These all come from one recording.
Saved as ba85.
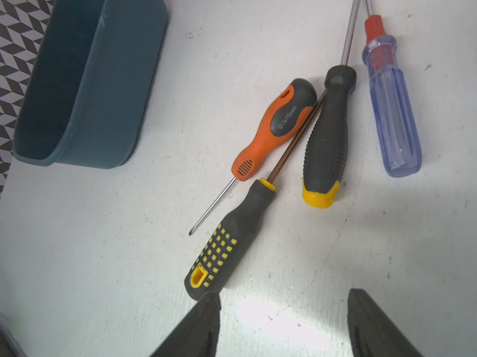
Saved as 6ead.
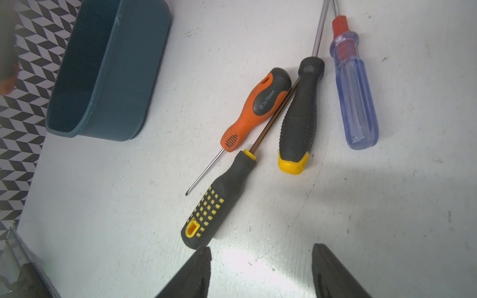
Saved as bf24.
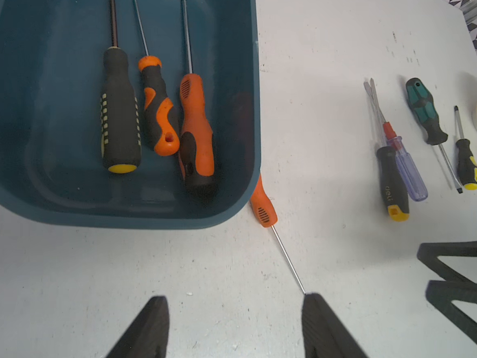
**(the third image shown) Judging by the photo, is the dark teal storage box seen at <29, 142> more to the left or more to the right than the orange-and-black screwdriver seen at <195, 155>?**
left

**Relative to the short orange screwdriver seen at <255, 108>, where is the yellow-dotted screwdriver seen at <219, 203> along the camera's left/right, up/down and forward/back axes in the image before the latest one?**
3.1cm left; 7.7cm down; 0.3cm back

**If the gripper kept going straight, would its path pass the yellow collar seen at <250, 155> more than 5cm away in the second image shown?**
no

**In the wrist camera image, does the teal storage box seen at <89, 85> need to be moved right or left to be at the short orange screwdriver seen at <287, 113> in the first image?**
right

